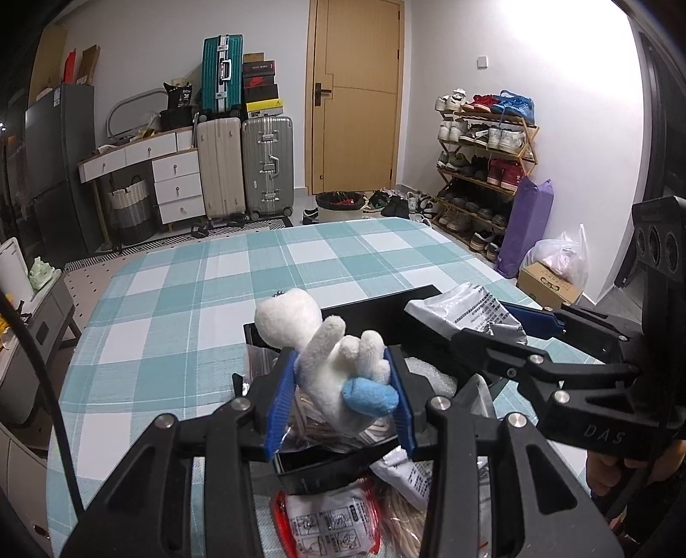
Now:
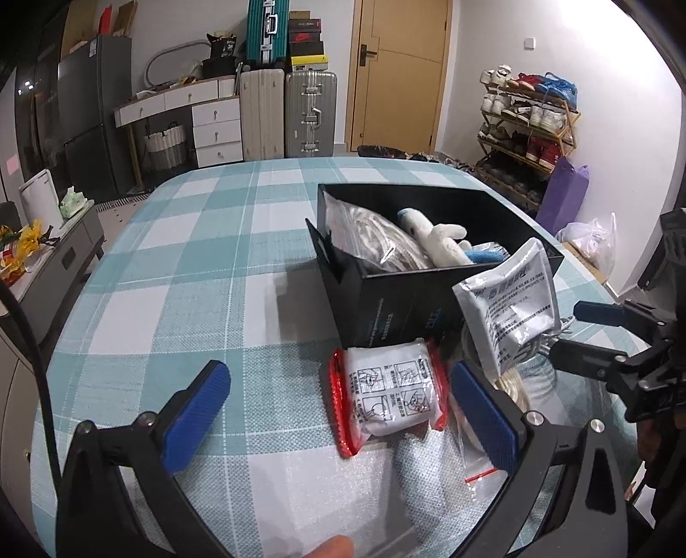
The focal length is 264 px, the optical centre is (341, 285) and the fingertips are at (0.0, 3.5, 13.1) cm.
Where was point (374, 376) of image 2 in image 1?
[310, 521]
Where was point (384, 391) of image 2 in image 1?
[319, 533]
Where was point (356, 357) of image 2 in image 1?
[295, 505]
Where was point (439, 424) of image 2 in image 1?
[373, 552]
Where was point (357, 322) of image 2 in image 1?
[290, 484]
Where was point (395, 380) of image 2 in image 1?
[329, 523]
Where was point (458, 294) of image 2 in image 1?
[376, 471]
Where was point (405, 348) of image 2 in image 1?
[339, 495]
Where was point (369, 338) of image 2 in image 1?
[304, 489]
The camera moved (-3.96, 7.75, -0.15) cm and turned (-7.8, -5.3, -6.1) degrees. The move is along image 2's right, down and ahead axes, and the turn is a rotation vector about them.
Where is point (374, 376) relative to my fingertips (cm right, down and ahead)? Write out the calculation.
In image 1: (310, 521)
Lens distortion: too large to triangulate
Depth by eye ≈ 13.4 cm
Right of the camera ≈ 1.7 cm
Down from the camera ≈ 4.8 cm
From the fingertips = (right, down, depth) - fingertips = (1.7, 4.8, 13.4) - (0.0, 3.5, 13.1) = (1.7, 1.3, 0.3) cm
Between the fingers? maybe
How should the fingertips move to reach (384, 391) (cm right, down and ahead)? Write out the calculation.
In image 1: (319, 533)
Lens distortion: too large to triangulate
Depth by eye ≈ 12.8 cm
Right of the camera ≈ 2.2 cm
Down from the camera ≈ 5.5 cm
From the fingertips = (right, down, depth) - fingertips = (2.2, 5.5, 12.8) - (0.0, 3.5, 13.1) = (2.2, 2.0, -0.3) cm
Between the fingers? no
